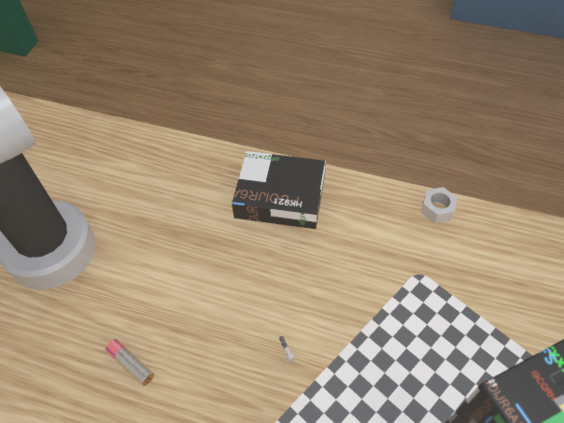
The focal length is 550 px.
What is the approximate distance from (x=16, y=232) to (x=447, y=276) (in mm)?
404

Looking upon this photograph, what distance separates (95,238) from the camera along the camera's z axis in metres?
0.58

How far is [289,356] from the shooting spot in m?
0.49

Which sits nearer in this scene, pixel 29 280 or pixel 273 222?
pixel 29 280

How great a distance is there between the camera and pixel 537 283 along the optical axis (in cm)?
53.8

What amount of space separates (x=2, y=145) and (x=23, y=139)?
1.6 cm

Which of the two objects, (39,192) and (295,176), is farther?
(295,176)

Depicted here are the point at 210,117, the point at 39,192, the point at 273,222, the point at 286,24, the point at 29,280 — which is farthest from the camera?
the point at 286,24

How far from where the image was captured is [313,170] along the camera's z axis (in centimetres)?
58.6

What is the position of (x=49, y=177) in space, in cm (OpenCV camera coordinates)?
(-26.2, -3.8, 62.4)

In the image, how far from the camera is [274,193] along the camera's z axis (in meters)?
0.57

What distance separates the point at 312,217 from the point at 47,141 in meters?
0.34

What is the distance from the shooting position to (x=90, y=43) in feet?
6.83

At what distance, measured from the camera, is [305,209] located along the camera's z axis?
55.8cm

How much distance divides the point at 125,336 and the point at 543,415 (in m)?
0.39

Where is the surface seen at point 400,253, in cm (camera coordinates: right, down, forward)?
(12.0, 4.3, 56.0)

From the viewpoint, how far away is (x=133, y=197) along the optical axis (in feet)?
1.99

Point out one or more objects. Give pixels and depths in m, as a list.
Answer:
- box (279, 190): 0.573 m
- nut (443, 199): 0.587 m
- battery (130, 362): 0.488 m
